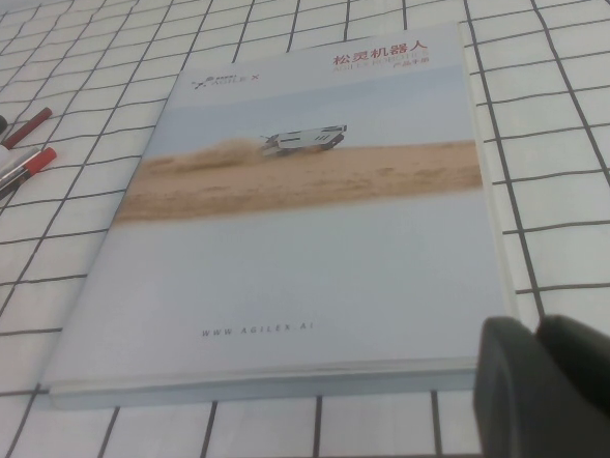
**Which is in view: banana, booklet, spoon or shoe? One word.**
Booklet

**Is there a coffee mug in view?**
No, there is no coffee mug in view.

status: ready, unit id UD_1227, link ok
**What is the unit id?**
UD_1227

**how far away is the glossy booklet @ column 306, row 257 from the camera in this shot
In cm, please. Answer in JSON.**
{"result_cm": 32}

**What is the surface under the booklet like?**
white with a dark grid

